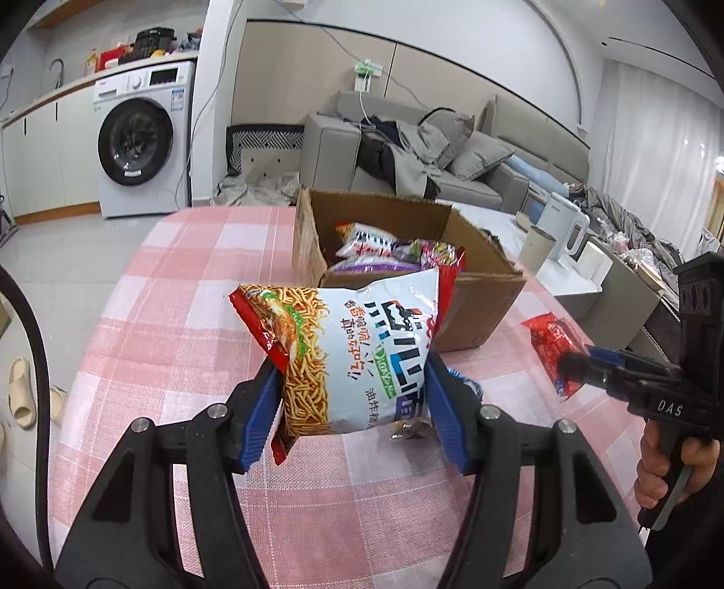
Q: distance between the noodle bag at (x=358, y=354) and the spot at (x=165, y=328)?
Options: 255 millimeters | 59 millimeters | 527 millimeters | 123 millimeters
255 millimeters

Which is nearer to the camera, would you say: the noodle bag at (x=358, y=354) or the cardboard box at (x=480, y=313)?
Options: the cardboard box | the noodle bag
the noodle bag

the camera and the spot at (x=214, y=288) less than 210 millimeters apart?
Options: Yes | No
No

